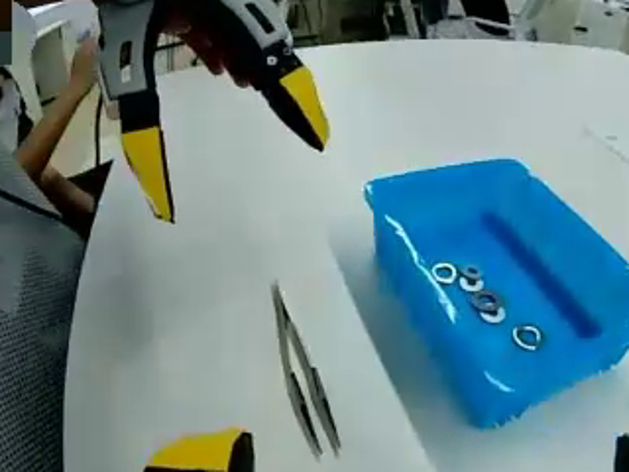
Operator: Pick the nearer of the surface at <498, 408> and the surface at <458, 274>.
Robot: The surface at <498, 408>.
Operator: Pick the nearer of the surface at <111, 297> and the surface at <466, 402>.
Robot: The surface at <466, 402>.
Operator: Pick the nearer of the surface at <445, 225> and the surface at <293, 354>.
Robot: The surface at <293, 354>.
